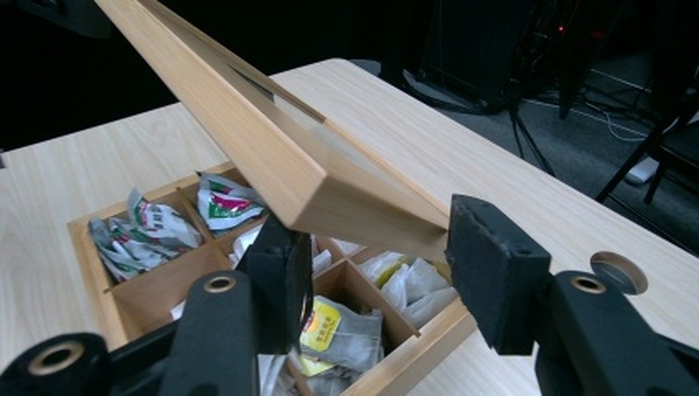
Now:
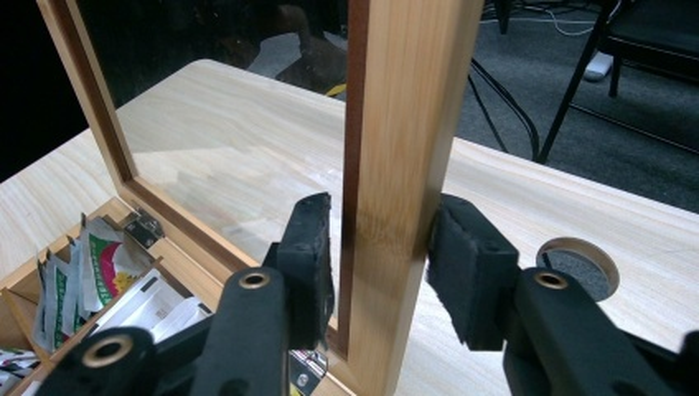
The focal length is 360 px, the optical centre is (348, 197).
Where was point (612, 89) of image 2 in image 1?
[648, 197]
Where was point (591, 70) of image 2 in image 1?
[632, 173]
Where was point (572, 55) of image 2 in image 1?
[618, 156]
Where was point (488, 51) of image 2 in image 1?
[543, 130]
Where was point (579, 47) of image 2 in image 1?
[626, 151]
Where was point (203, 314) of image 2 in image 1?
hidden
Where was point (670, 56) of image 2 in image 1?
out of view
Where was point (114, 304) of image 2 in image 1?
hidden
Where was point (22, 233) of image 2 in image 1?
[203, 137]
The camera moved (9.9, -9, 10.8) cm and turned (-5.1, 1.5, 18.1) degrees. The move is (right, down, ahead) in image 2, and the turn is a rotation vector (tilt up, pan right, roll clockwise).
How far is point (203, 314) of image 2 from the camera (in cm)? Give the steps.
Match in image 1: hidden, so can't triangulate
Depth ≈ 19.6 cm
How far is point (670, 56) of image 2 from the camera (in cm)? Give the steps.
Match in image 1: out of view, so can't triangulate
Depth ≈ 74.5 cm
